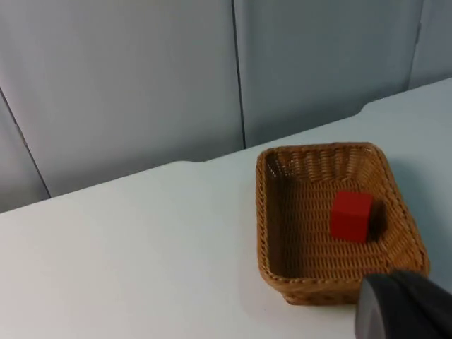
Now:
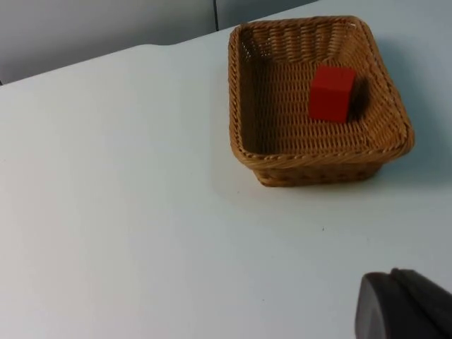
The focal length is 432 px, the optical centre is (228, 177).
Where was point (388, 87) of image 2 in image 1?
[404, 214]
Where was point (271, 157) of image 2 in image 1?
[296, 280]
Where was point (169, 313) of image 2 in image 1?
out of view
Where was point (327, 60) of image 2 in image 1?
[346, 180]
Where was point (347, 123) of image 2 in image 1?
[366, 243]
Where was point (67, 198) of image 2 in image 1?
[105, 312]
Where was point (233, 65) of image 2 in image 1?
[260, 188]
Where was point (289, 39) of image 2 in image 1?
[311, 161]
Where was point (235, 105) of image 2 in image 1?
[262, 227]
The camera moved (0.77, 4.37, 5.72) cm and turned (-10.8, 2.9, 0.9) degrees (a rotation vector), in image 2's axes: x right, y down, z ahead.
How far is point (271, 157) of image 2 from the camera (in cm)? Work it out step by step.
Match in image 1: (296, 280)
Lens distortion: small
With the camera's turn undone = (296, 280) rotated by (10.8, -2.9, -0.9) degrees = (273, 195)
Shift in y = 195 − 157 = 38 px
Pixels from centre = 195 − 177 = 18 px
Depth = (focal length × move down − pixels from centre × move ahead) / shift = (432 × 4.37 − 18 × 5.72) / 38 = (1887.84 − 102.96) / 38 = 1784.88 / 38 = 47.0 cm
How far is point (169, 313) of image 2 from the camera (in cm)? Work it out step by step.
Match in image 1: out of view, so can't triangulate
Depth by eye ≈ 42.7 cm
